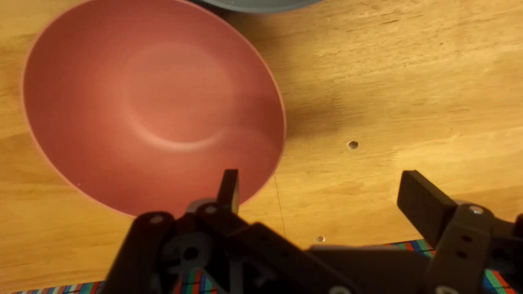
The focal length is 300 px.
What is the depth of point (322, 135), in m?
0.285
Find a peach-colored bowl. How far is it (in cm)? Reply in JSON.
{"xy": [155, 112], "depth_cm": 26.1}
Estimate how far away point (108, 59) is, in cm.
22.3
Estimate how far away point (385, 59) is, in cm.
24.7
